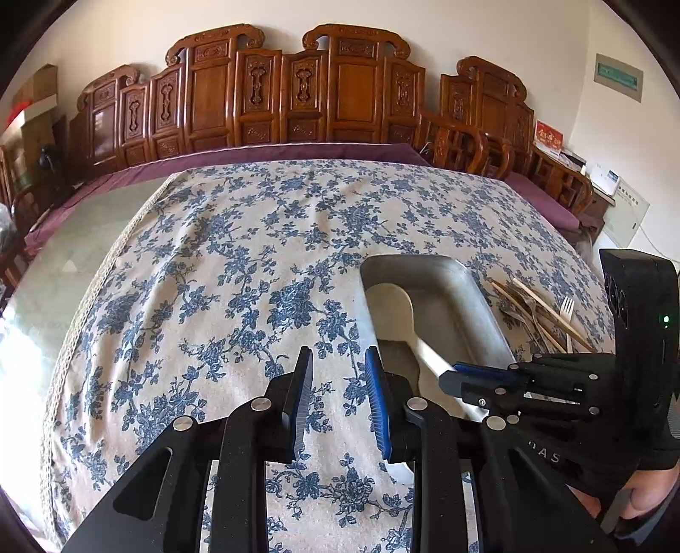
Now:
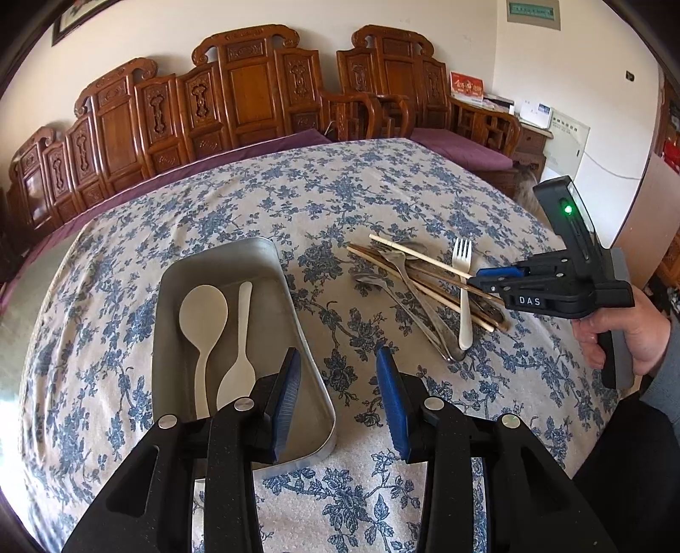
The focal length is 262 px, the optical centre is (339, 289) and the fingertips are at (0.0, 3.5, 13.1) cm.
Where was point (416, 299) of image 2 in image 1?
[541, 339]
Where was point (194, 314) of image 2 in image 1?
[387, 311]
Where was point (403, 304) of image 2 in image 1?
[534, 341]
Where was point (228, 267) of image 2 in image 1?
[409, 275]
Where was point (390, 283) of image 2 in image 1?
[525, 321]
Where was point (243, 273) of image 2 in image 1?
[415, 283]
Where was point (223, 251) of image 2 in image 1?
[413, 260]
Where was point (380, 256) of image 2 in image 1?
[519, 297]
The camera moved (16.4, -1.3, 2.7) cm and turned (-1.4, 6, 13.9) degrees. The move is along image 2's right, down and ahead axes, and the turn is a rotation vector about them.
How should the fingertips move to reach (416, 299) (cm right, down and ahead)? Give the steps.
Same point in image 1: (541, 339)
Lens distortion: too large to triangulate
Depth ≈ 26.6 cm
Right of the camera ≈ 8.0 cm
Down from the camera ≈ 1.0 cm
From the fingertips = (right, down, depth) - fingertips = (8.0, 1.0, 26.6) - (0.0, 3.5, 13.1) = (8.0, -2.5, 13.5) cm
Between the fingers? no
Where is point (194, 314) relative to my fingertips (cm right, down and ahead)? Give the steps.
Same point in image 1: (387, 311)
Lens distortion: too large to triangulate
Depth ≈ 22.2 cm
Right of the camera ≈ -13.9 cm
Down from the camera ≈ 2.4 cm
From the fingertips = (right, down, depth) - fingertips = (-13.9, 2.4, 22.2) - (0.0, 3.5, 13.1) = (-13.9, -1.1, 9.1) cm
Between the fingers? no
